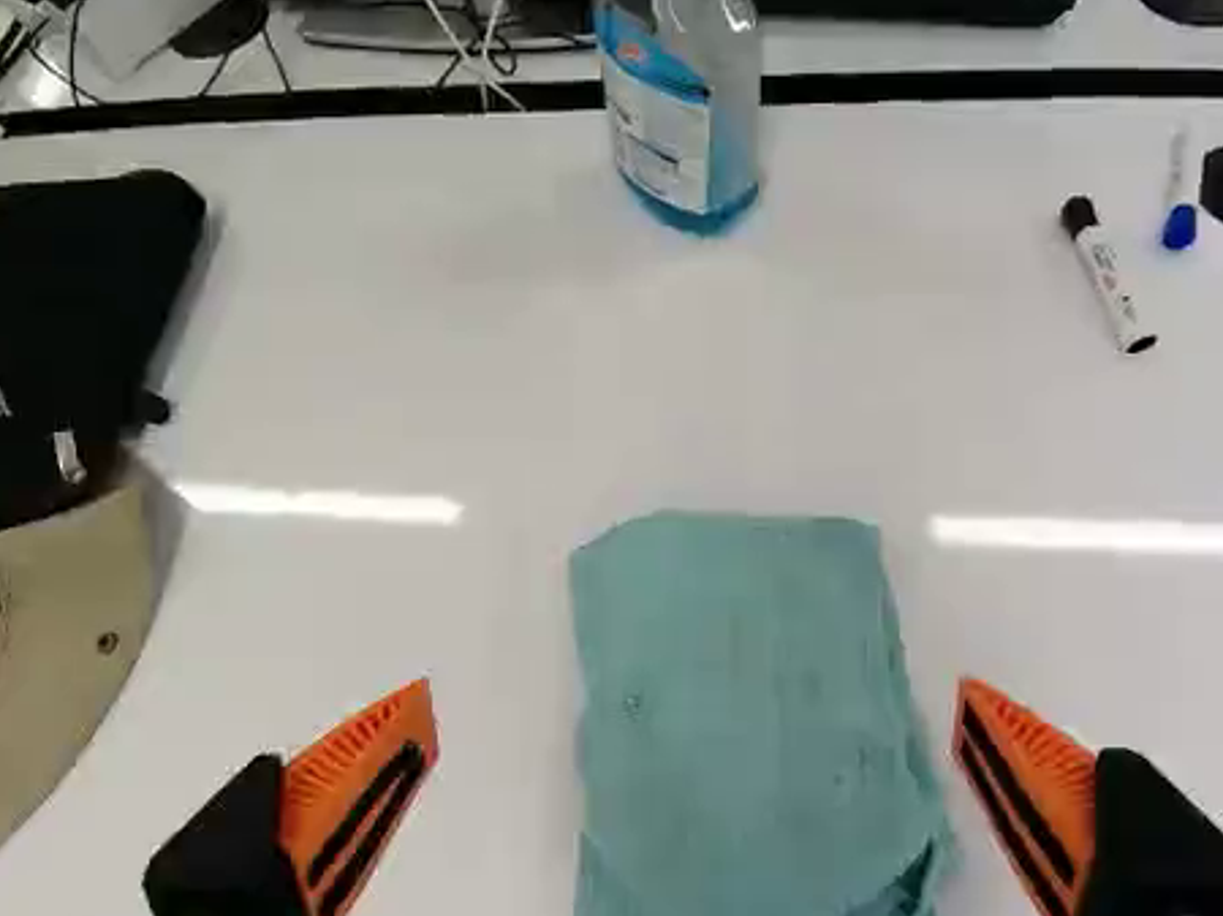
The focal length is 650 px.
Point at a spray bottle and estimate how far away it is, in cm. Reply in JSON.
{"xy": [686, 80], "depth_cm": 35.5}
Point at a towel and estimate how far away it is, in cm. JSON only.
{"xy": [748, 786], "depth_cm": 28.9}
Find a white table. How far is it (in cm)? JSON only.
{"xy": [447, 338], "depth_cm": 42.6}
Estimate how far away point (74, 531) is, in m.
0.36
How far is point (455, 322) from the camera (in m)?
0.43
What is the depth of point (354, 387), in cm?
41.5
